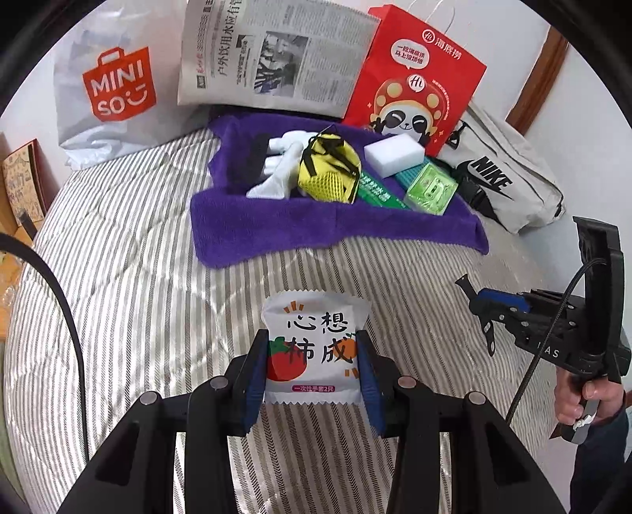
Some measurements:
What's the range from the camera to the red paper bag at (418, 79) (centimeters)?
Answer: 28.2 cm
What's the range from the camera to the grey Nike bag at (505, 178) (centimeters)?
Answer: 34.9 cm
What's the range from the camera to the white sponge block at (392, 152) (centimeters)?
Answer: 30.5 cm
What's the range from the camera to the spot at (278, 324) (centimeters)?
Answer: 11.6 cm
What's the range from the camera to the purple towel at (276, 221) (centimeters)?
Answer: 19.6 cm
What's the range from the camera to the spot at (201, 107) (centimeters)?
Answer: 26.8 cm
